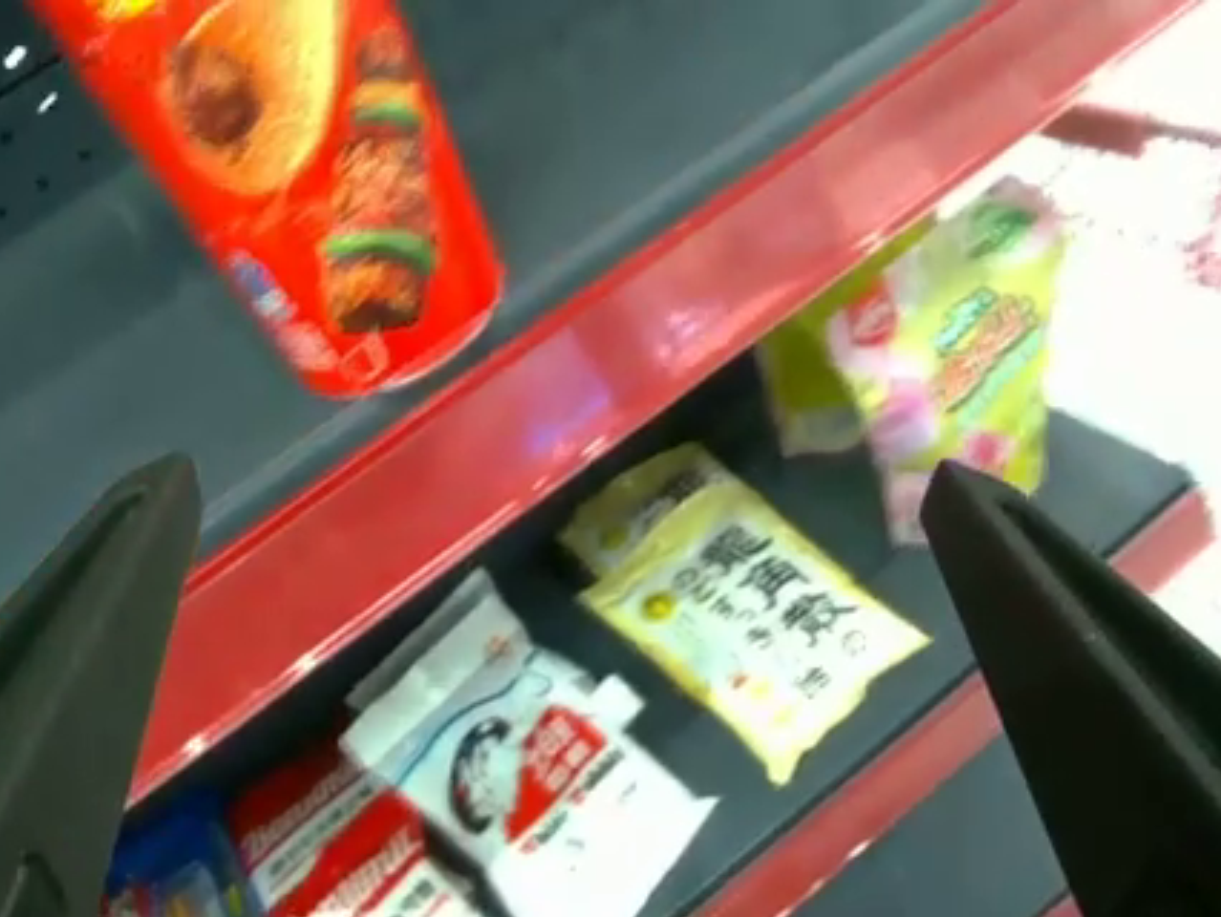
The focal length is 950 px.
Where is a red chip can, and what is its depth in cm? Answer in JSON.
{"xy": [265, 95], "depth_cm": 19.4}
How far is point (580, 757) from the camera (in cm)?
59.1
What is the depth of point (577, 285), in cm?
25.5
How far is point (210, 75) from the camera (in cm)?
19.0
